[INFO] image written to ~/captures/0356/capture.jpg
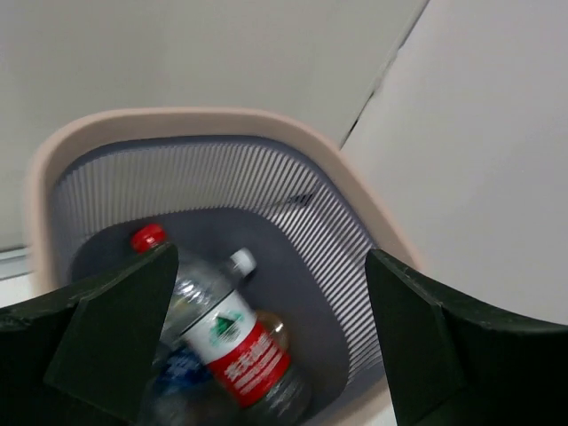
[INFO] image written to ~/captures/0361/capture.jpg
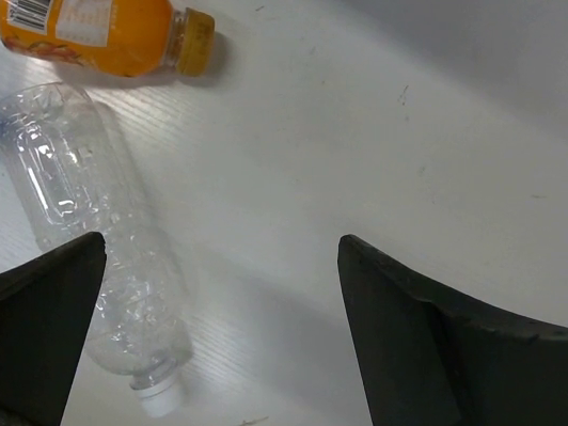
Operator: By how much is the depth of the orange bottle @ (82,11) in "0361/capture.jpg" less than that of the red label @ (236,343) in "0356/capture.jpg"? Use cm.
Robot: 8.7
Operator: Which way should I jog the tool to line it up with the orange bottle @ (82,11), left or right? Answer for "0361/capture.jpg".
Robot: left
